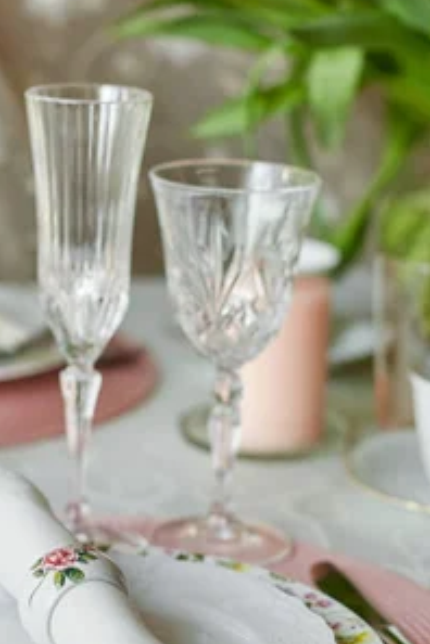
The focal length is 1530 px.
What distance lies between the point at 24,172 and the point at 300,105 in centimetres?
51

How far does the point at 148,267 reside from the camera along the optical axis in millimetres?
1861

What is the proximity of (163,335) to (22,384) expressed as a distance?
22 centimetres

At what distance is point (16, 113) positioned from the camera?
1.75 m

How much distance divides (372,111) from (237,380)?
2.95 ft

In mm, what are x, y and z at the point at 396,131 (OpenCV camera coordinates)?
(162, -171, 1377)

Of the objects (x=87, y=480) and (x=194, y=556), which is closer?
(x=194, y=556)

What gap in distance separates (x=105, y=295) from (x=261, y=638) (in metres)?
0.25

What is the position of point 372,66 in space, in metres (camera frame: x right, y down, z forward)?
(0.13, -0.21, 1.28)

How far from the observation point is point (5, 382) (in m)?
1.26

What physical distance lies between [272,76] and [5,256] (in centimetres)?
38

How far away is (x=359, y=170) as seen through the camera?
72.0 inches

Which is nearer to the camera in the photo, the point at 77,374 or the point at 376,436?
the point at 77,374

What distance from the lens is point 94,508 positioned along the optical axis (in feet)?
3.41

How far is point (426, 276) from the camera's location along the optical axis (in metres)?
1.20

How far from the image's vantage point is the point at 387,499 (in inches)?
40.9

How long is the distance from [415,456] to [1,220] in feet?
2.56

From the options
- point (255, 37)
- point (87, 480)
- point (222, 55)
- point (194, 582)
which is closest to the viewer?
point (194, 582)

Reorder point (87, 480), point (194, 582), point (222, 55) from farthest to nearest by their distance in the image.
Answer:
1. point (222, 55)
2. point (87, 480)
3. point (194, 582)

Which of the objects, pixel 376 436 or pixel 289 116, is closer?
pixel 376 436

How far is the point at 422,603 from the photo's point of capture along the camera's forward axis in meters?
0.89

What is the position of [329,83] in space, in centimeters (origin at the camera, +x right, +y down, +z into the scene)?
(9, -19, 123)

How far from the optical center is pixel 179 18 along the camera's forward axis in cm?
132
